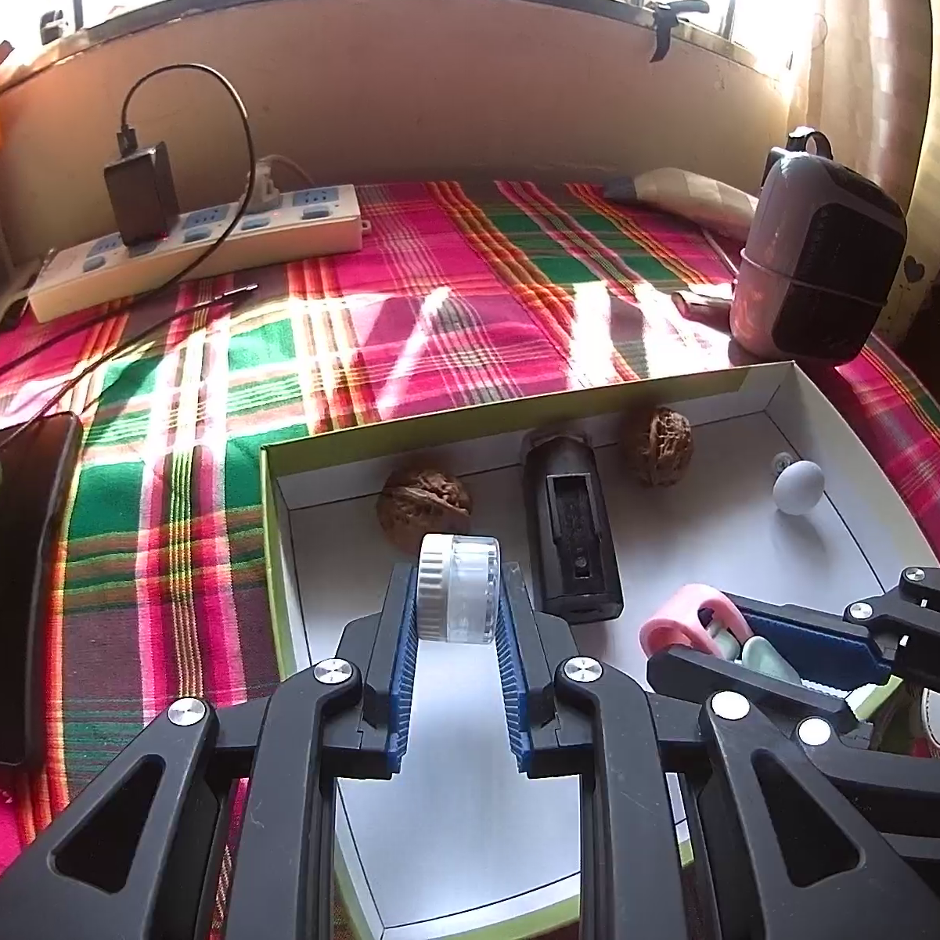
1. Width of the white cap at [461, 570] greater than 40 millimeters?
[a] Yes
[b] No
[b]
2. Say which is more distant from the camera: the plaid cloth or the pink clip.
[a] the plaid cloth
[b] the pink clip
[a]
